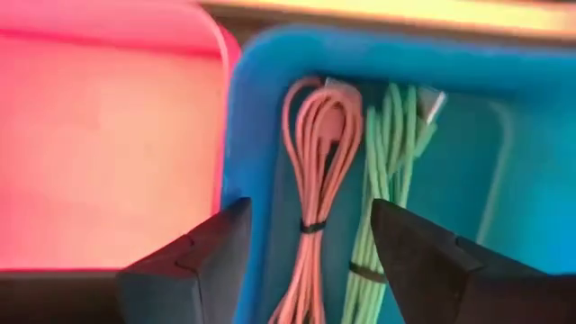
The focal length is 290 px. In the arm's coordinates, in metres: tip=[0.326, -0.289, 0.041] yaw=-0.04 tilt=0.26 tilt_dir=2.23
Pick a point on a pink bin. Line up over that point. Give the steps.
Pink bin: at (117, 66)
Spot straight below the gripper: (320, 186)
Gap right in the picture ≈ -0.116 m
Gap up in the picture ≈ 0.061 m
Picture right, in the arm's axes = (cos(yaw), sin(yaw)) = (cos(-0.04), sin(-0.04)) = (0.999, -0.040)
Picture up, in the arm's axes = (-sin(yaw), cos(yaw)) = (0.040, 0.999)
Move = gap right × picture right + gap up × picture up = -0.116 × (0.999, -0.040) + 0.061 × (0.040, 0.999) = (-0.113, 0.066) m
Target = tip + move = (0.326, -0.289) + (-0.113, 0.066) = (0.213, -0.223) m
Length of the move = √((-0.113)² + 0.066²) = 0.131 m
Lined up to begin with (within 0.02 m)? 0.131 ≥ 0.02, so no
